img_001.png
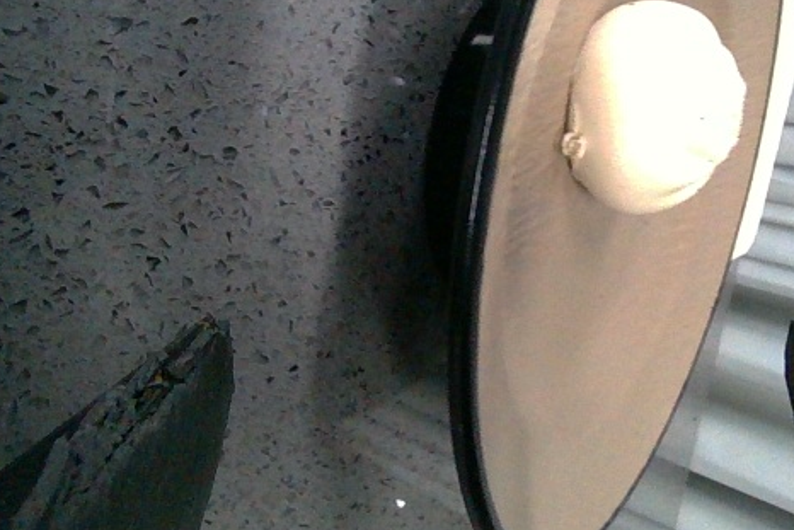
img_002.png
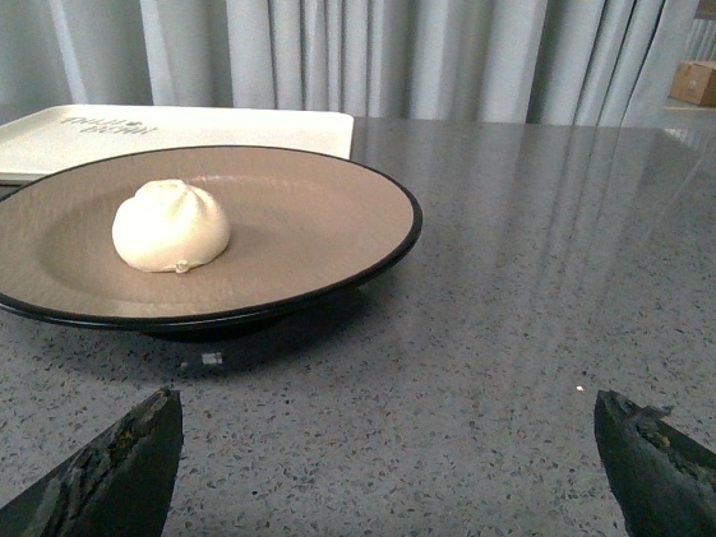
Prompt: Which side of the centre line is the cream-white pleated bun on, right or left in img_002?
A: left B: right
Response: A: left

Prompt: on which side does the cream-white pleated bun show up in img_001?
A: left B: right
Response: B: right

